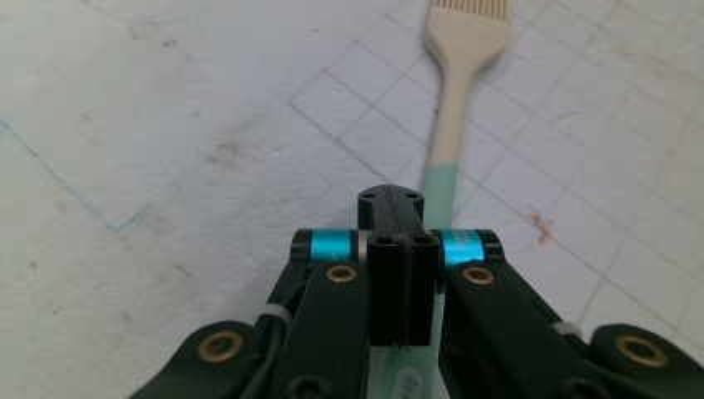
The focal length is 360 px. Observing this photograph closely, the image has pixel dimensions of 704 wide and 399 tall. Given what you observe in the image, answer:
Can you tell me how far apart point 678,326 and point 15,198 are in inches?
8.16

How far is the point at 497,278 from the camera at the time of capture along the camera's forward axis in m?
0.067

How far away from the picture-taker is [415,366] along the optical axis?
86mm

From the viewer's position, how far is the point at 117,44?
0.448ft

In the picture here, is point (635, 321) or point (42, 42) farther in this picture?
point (42, 42)

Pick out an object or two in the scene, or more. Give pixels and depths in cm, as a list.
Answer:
- spatula (464, 50): 13.8 cm

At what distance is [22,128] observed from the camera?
4.78 inches

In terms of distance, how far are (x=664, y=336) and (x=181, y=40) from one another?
7.55 inches

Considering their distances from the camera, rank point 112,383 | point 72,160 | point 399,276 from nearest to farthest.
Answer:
point 399,276 → point 112,383 → point 72,160

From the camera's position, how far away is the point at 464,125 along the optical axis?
0.130 m

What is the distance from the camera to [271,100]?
0.427 feet

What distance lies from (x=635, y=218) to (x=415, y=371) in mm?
93

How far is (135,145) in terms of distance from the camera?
12.1 centimetres

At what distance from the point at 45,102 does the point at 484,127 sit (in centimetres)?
15.6

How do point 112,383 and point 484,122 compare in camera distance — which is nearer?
point 112,383

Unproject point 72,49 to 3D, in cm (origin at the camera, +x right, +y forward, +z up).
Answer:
(-10.6, 13.5, 5.7)

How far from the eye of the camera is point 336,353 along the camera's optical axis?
0.050 metres

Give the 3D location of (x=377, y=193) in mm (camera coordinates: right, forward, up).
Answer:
(7, 94, 1)
